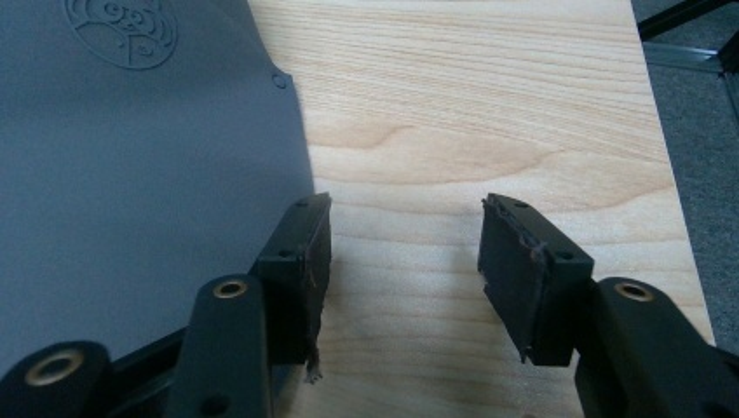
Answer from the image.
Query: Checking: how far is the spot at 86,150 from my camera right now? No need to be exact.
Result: Roughly 0.09 metres.
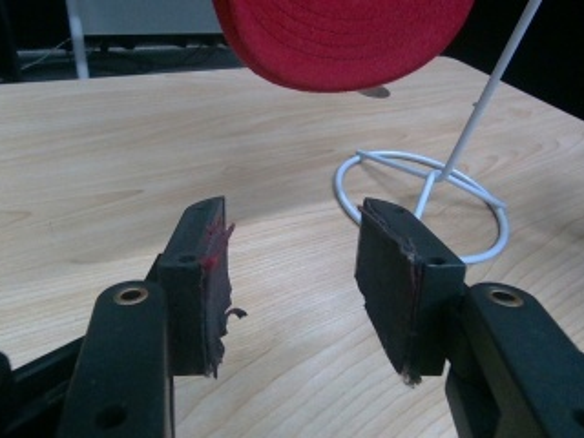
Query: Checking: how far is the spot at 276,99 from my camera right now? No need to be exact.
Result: Roughly 0.43 metres.
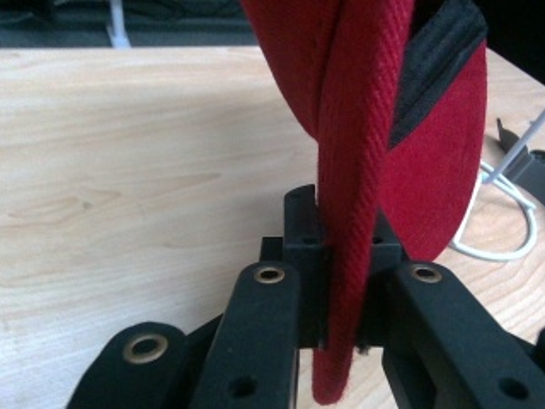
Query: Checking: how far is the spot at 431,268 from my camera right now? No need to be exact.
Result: Roughly 0.08 metres.
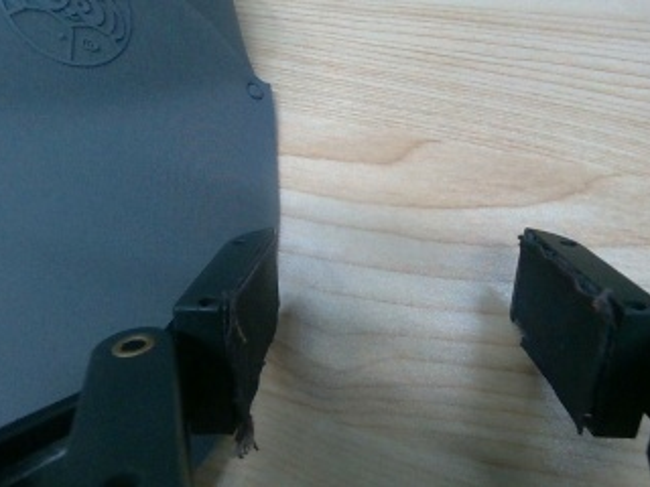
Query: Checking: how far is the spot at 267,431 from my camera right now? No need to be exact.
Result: Roughly 0.10 metres.
